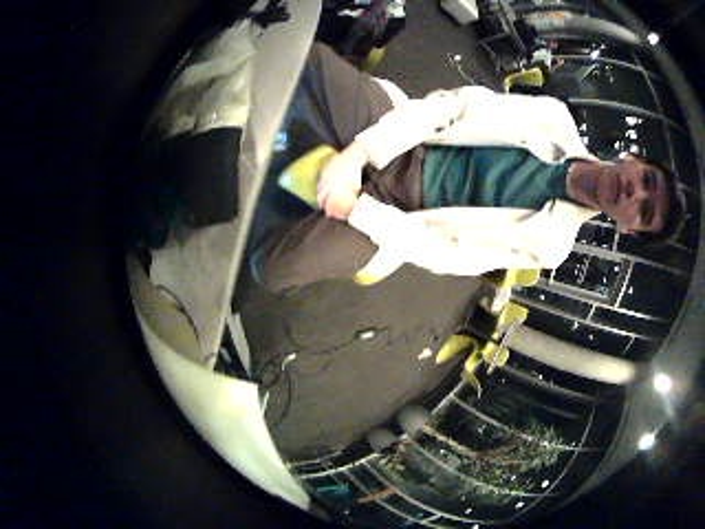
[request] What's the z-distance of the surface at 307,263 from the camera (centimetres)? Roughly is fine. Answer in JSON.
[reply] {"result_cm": 34}
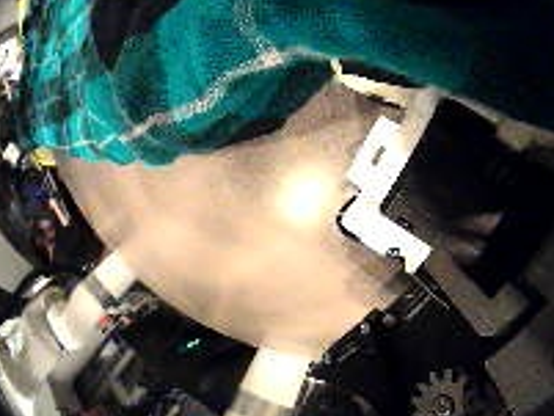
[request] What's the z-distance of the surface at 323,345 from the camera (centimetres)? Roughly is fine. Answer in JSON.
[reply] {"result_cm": 17}
